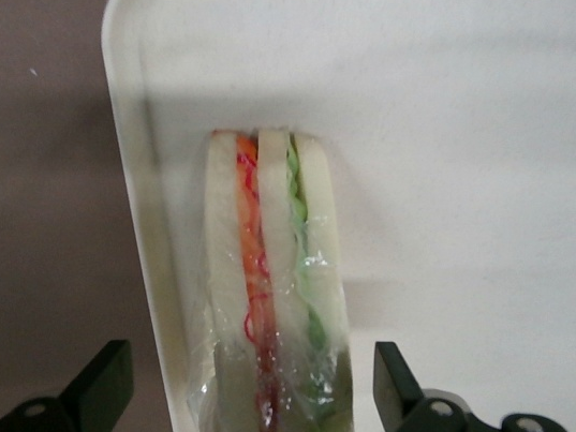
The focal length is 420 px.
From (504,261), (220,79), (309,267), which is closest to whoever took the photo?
(309,267)

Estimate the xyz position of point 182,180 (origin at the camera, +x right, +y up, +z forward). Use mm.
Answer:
(-48, 16, 189)

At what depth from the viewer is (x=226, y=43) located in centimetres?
17.0

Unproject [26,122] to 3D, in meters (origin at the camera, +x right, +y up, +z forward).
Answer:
(-0.116, 0.042, 0.184)

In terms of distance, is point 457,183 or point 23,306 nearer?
point 457,183

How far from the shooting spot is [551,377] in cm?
22.4

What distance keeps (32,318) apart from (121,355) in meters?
0.109

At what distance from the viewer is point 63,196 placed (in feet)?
0.639

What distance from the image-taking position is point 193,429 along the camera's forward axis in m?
0.233

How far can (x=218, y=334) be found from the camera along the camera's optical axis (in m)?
0.138

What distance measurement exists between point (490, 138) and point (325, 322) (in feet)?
0.364

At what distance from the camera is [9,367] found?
0.747ft

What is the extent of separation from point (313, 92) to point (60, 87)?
109mm

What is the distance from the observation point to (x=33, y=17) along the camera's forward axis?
0.556 ft

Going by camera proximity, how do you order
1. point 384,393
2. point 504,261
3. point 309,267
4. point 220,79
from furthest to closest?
point 504,261, point 220,79, point 309,267, point 384,393

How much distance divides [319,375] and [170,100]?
4.94 inches

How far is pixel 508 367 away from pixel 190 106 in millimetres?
210

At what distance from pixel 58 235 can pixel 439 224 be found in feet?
0.601

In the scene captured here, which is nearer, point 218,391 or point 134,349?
point 218,391

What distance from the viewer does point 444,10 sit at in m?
0.165

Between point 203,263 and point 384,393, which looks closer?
point 384,393

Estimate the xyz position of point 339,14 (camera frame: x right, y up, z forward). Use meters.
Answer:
(0.021, 0.081, 0.166)

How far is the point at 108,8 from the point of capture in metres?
0.157
